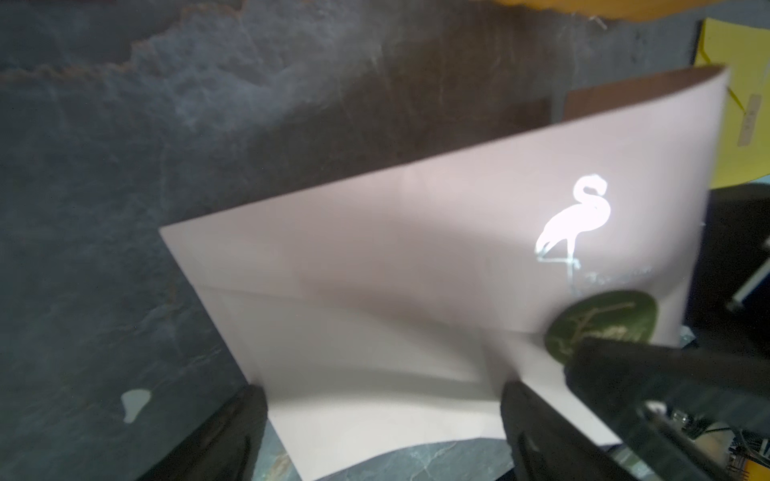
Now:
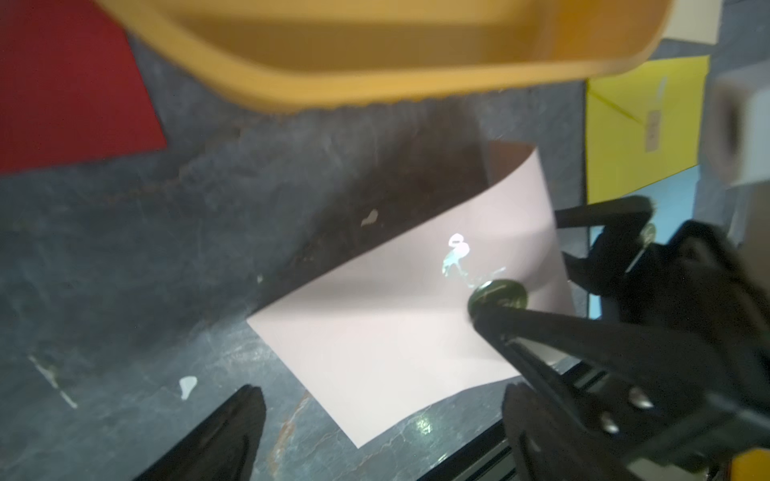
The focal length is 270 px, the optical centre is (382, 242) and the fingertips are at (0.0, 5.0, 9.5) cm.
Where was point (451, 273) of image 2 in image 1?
[550, 257]
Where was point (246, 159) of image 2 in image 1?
[249, 51]
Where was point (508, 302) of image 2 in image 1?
[624, 333]
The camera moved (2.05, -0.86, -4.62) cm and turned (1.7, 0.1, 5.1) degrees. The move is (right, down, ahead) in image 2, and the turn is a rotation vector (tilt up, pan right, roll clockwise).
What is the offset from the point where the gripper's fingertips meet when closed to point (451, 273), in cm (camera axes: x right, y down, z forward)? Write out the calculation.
Same point in image 1: (550, 257)
Lens distortion: small
Without the rotation = (550, 257) rotated by (-1.7, -0.1, -5.1) degrees = (551, 250)
Shift in x = 551 - 451 = 100 px
Pixels from centre = 551 - 382 = 169 px
Depth = (focal length × move right - pixels from centre × move ahead) / shift = (270 × 2.05 - 169 × (-4.62)) / 100 = (553.5 - (-780.78)) / 100 = 1334.28 / 100 = 13.3 cm
Right of the camera = (x - centre x) × depth / focal length = (451 - 382) × 13.3 / 270 = 3.4 cm
Down from the camera = (y - centre y) × depth / focal length = (273 - 242) × 13.3 / 270 = 1.5 cm
From the fingertips = (right, down, depth) - fingertips = (3.4, 1.5, 13.3) - (0.0, 5.0, 9.5) = (3.4, -3.5, 3.8) cm
If I closed now, would that point be between the fingertips? no
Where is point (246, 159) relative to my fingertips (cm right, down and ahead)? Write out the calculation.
Same point in image 1: (249, 51)
Lens distortion: small
Without the rotation = (249, 51) rotated by (-1.7, -0.1, -5.1) degrees = (235, 75)
Shift in y = 75 - 159 = -84 px
Pixels from centre = 75 - 242 = -167 px
Depth = (focal length × move down - pixels from centre × move ahead) / shift = (270 × (-0.86) - (-167) × (-4.62)) / (-84) = (-232.2 - 771.54) / (-84) = -1003.74 / (-84) = 11.9 cm
Right of the camera ≈ -6.0 cm
Down from the camera ≈ -3.4 cm
From the fingertips = (right, down, depth) - fingertips = (-6.0, -3.4, 11.9) - (0.0, 5.0, 9.5) = (-6.0, -8.4, 2.4) cm
If I closed now, would that point be between the fingertips? no
